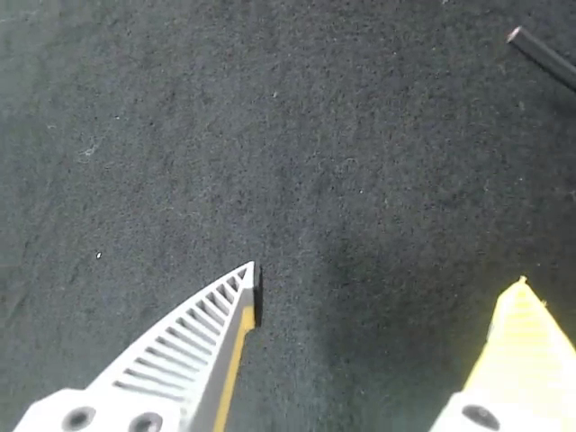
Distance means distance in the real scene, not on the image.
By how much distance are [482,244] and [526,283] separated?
0.017m

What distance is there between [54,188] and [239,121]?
0.320 ft

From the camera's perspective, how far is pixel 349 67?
0.161m

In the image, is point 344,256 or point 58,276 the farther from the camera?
point 58,276

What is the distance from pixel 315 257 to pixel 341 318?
2.3 cm

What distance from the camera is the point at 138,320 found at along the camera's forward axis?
17.0cm

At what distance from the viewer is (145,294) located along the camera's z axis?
0.560 ft

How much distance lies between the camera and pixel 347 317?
0.471ft

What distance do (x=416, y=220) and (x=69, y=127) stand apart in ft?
0.544

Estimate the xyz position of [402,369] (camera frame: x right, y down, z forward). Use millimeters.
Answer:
(41, 52, 135)

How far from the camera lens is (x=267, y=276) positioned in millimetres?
156

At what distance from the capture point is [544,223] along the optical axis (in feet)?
0.429

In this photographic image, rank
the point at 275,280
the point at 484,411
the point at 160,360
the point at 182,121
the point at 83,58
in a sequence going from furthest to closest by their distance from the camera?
the point at 83,58
the point at 182,121
the point at 275,280
the point at 160,360
the point at 484,411

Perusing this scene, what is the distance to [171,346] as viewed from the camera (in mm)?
95

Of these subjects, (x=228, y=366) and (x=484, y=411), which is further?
(x=228, y=366)

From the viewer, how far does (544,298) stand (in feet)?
0.416

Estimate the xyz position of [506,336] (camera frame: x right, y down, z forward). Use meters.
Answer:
(0.052, 0.028, 0.093)

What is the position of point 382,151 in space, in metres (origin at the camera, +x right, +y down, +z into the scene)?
(0.039, -0.022, 0.151)

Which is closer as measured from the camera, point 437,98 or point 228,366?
point 228,366

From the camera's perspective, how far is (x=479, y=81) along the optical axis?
145 mm

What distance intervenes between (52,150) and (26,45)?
2.65 inches

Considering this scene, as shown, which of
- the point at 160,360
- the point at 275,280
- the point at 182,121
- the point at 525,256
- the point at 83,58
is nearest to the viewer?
the point at 160,360

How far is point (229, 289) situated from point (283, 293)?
42 mm
